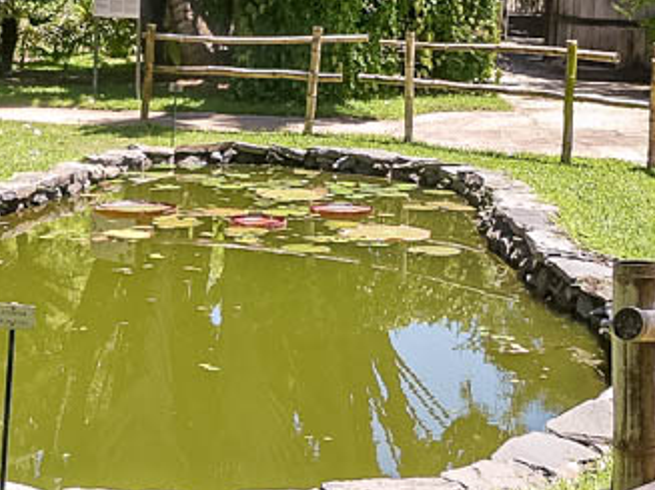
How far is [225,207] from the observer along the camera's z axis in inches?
392

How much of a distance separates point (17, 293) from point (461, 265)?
99.1 inches

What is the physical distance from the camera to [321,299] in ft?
25.3

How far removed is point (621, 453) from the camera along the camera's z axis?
302 cm

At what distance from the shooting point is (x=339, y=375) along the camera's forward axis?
6360mm

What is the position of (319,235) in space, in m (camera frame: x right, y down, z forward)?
(-0.05, -0.06, 9.10)

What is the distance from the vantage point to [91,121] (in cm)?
1330

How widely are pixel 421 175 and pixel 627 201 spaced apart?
1888 millimetres

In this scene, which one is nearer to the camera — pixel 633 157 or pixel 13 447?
pixel 13 447

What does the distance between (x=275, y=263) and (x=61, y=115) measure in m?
5.91

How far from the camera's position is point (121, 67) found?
1856 centimetres

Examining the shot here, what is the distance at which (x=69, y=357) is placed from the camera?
6483 mm

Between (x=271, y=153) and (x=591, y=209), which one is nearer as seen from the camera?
(x=591, y=209)

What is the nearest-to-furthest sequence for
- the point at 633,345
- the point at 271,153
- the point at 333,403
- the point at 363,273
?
the point at 633,345, the point at 333,403, the point at 363,273, the point at 271,153

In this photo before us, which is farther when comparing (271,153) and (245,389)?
(271,153)

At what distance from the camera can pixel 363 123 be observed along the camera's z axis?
13.7m

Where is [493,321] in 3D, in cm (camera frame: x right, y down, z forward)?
(79, 36, 738)

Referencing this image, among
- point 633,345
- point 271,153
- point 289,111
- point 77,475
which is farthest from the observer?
point 289,111

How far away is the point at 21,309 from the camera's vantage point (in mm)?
4402

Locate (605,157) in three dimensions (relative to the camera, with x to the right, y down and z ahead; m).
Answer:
(2.10, -0.67, 11.81)

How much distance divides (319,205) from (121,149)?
7.66 feet

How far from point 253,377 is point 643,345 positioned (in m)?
3.42

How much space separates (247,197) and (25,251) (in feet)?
7.28
